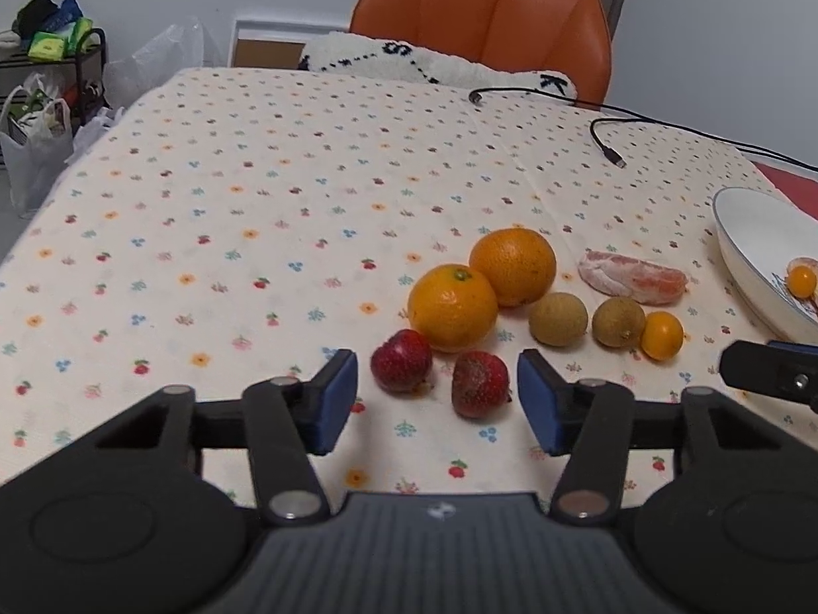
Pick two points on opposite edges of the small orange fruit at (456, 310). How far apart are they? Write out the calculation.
Actual span ≈ 3.7 cm
Opposite edges: (422, 276), (484, 337)
Apparent span = sqrt((484 - 422)^2 + (337 - 276)^2) = 87 px
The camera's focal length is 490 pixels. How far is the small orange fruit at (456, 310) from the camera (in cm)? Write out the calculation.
Distance = focal length * actual span / apparent span = 490 * 3.7 / 87 = 20.8 cm
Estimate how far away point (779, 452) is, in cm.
6.2
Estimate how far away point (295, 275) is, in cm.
23.6
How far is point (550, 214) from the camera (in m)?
0.337
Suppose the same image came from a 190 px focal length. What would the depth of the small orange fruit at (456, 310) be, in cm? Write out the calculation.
Distance = focal length * actual span / apparent span = 190 * 3.7 / 87 = 8.1 cm
